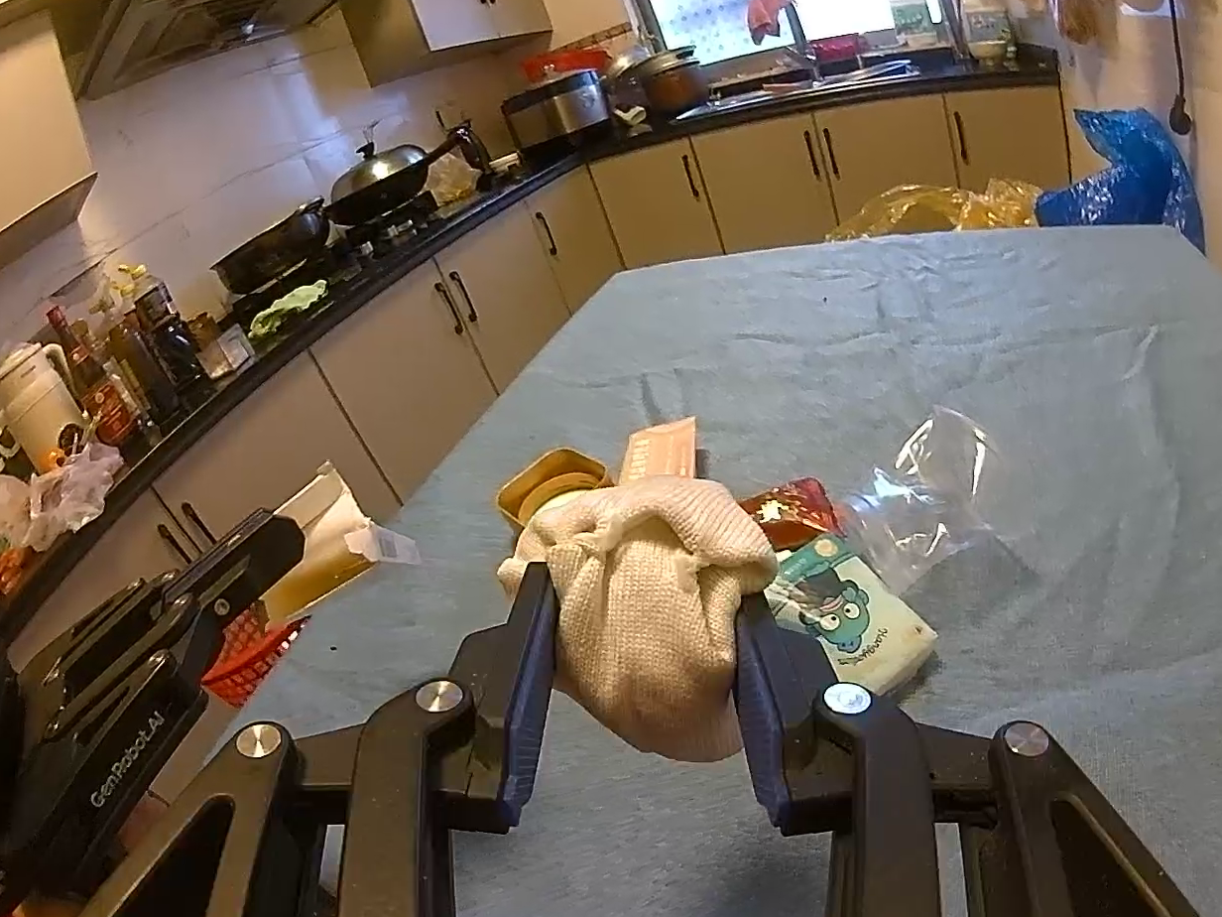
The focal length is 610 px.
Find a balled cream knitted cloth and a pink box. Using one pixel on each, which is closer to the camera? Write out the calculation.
Balled cream knitted cloth: pixel (647, 641), depth ≈ 10.2 cm
Pink box: pixel (662, 448), depth ≈ 38.1 cm
Comparison: 10.2 < 38.1
Closer: balled cream knitted cloth
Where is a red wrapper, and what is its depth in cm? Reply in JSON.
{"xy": [791, 517], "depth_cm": 28.6}
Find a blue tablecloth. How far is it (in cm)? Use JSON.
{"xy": [994, 353], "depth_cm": 38.9}
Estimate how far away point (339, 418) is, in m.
1.059
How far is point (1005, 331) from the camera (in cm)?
40.5
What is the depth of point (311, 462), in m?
0.998
